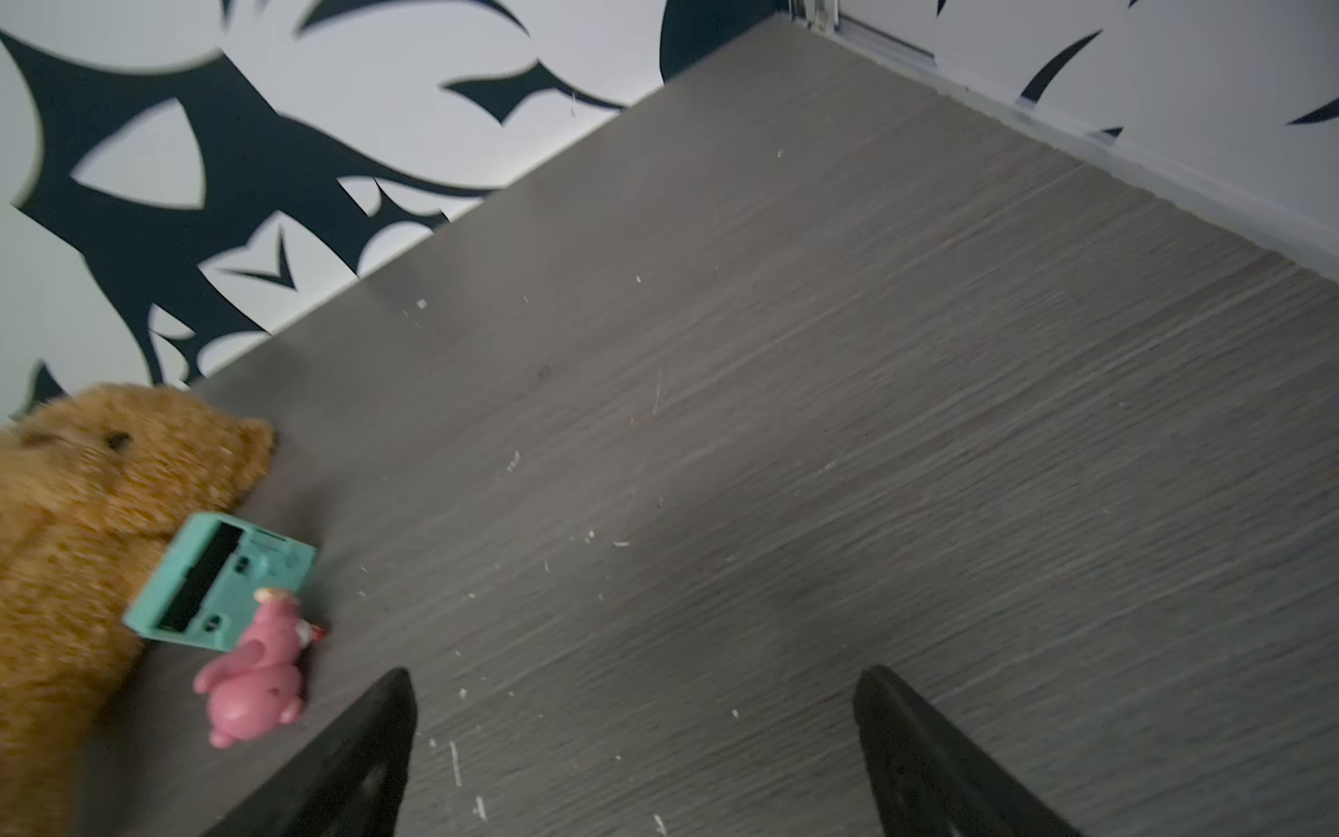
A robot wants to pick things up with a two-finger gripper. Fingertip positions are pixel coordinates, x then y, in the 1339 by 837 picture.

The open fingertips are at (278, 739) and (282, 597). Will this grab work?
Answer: No

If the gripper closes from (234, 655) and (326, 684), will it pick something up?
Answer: No

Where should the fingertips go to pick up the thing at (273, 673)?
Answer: [[228, 773], [326, 577]]

